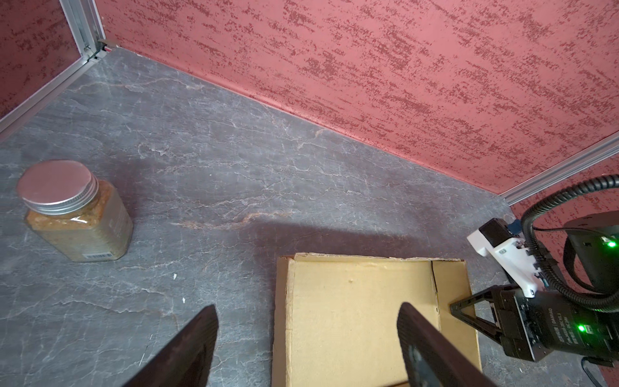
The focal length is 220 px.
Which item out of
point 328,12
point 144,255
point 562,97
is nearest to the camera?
point 144,255

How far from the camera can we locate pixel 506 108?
0.510 meters

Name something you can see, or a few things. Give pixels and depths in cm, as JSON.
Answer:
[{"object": "lidded jar", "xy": [75, 221], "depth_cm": 18.2}]

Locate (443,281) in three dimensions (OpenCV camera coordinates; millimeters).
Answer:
(223, 137, 356)

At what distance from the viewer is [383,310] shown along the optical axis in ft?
1.043

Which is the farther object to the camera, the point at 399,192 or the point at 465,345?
the point at 399,192

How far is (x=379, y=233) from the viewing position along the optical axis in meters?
0.432

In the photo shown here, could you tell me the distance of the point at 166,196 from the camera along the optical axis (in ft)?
1.017

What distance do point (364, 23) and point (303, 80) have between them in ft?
0.498

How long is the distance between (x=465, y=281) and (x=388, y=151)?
38.0 centimetres

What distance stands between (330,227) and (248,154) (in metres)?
0.197

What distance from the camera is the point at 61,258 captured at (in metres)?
0.235

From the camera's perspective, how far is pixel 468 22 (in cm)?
38.4

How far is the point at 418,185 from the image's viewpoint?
57.1 cm

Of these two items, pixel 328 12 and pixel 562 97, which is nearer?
pixel 328 12

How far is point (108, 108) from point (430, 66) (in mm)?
588

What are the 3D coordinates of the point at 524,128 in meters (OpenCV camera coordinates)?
(0.552, -0.150, 0.552)

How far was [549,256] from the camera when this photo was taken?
25.8 cm
